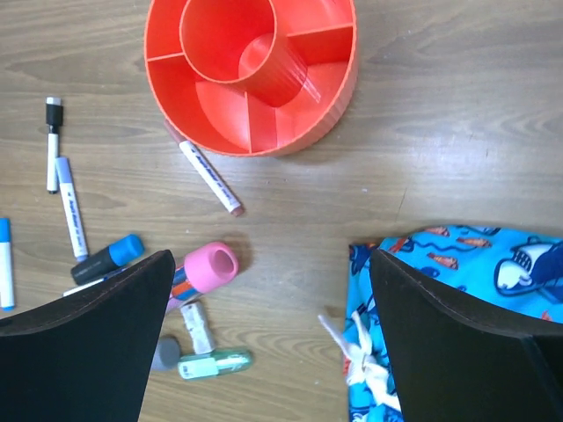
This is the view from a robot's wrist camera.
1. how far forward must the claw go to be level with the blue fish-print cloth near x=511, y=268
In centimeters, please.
around 4.7 centimeters
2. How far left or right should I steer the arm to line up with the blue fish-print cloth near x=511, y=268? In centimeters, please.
right 17.2 centimeters
